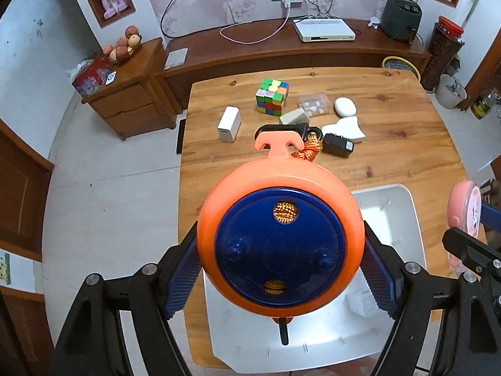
From the camera, how far is the white plug adapter at [344, 129], in cm? Use a full sentence. Answer: Along the camera's viewing axis, the white plug adapter at [344, 129] is 41.9 centimetres out.
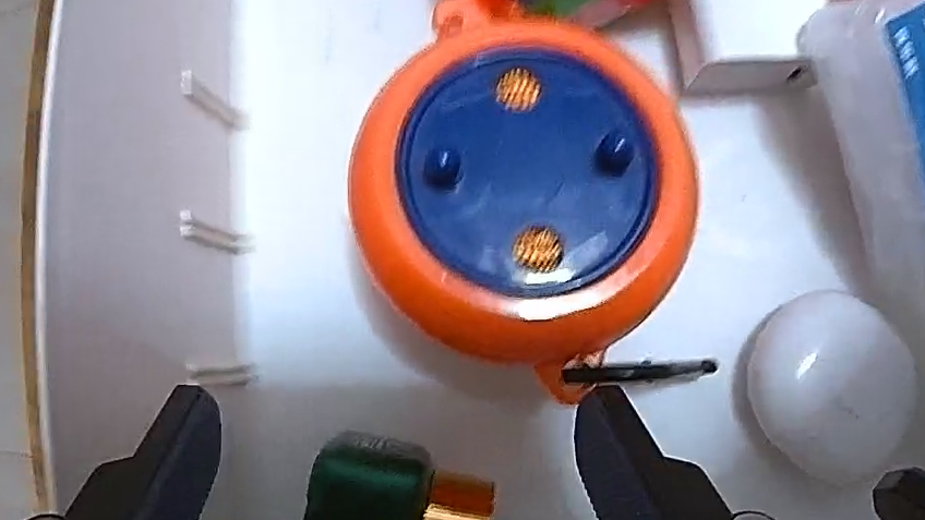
From the camera, how far is the orange round case, in cm? Use a full sentence. Answer: Along the camera's viewing axis, the orange round case is 12.9 centimetres out.
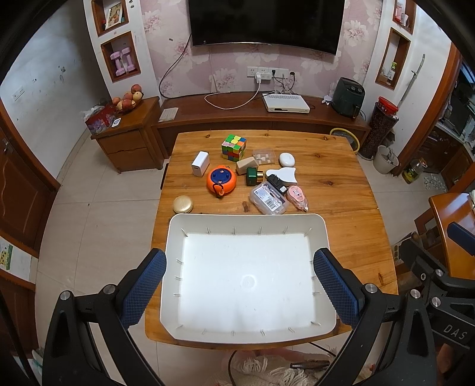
From the camera, how far is the color cube, in cm? Use a full sentence. Answer: Along the camera's viewing axis, the color cube is 53.2 centimetres out.
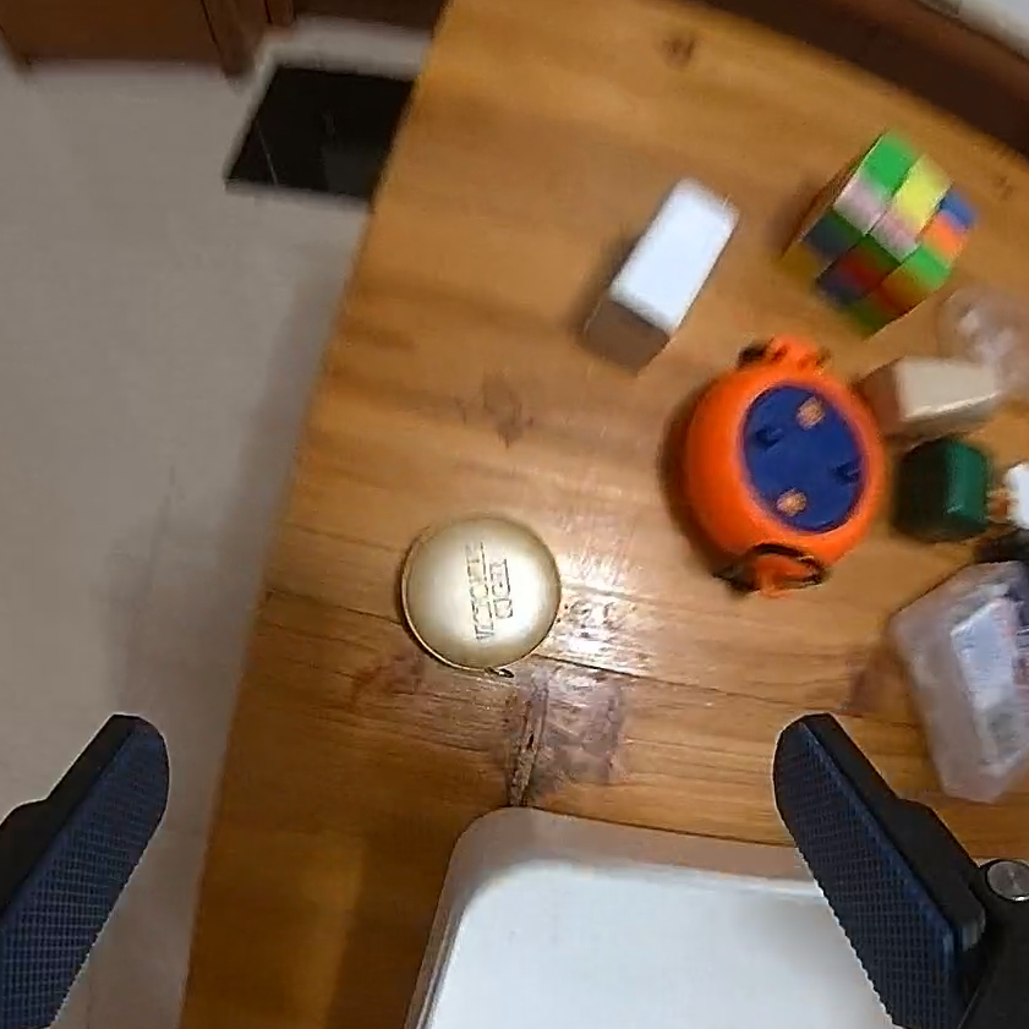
From the camera, how far is the gold round case, in cm? Use a full sentence. Answer: Along the camera's viewing axis, the gold round case is 28.3 centimetres out.
